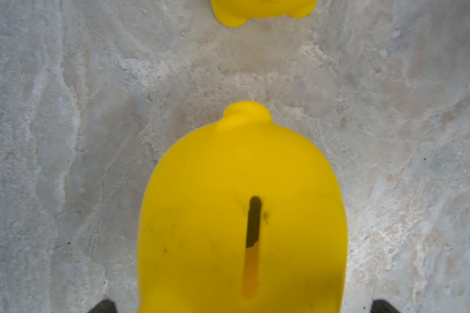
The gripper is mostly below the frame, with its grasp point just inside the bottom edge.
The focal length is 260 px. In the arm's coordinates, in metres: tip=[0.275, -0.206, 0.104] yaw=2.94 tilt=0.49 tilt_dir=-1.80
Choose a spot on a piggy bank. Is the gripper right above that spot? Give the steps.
Piggy bank: pixel (244, 227)
Where the gripper would land: (245, 310)
Error right in the image ≈ -0.001 m
Error up in the image ≈ 0.028 m
Image right, in the arm's axes = (cos(yaw), sin(yaw)) = (cos(2.94), sin(2.94)) = (-0.980, 0.200)
Image up, in the arm's axes = (-sin(yaw), cos(yaw)) = (-0.200, -0.980)
Move = error right × image right + error up × image up = -0.001 × (-0.980, 0.200) + 0.028 × (-0.200, -0.980) = (-0.005, -0.028) m
New position = tip + move = (0.275, -0.206) + (-0.005, -0.028) = (0.270, -0.234) m
Length of the move = √((-0.005)² + (-0.028)²) = 0.028 m
Lined up (within 0.02 m)? 0.028 ≥ 0.02, so no
